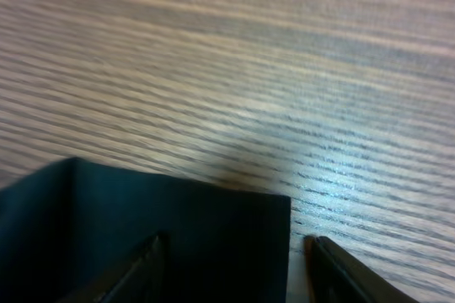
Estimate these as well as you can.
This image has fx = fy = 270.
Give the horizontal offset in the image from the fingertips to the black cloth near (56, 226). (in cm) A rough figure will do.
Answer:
Left by 7 centimeters
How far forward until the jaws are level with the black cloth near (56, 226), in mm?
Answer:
~15 millimeters
